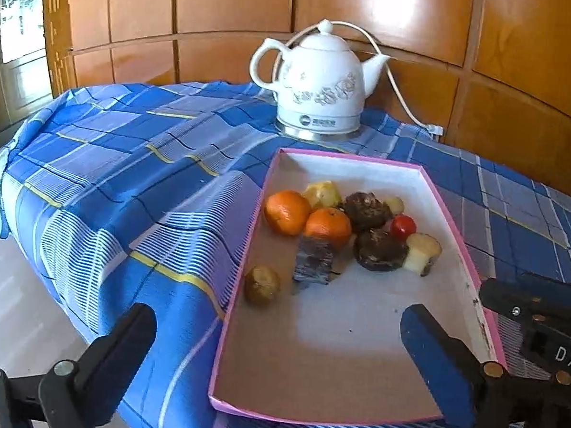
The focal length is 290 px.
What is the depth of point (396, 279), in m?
0.234
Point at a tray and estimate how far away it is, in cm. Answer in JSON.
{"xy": [321, 357], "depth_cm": 18.0}
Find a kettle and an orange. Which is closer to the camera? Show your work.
Kettle: at (321, 89), depth ≈ 41.5 cm
Orange: at (286, 210), depth ≈ 25.4 cm
Compare the depths: 25.4 < 41.5
Closer to the camera: orange
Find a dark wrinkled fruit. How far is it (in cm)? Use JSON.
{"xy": [376, 251], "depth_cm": 23.1}
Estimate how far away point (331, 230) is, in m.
0.238
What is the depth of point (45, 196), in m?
0.325
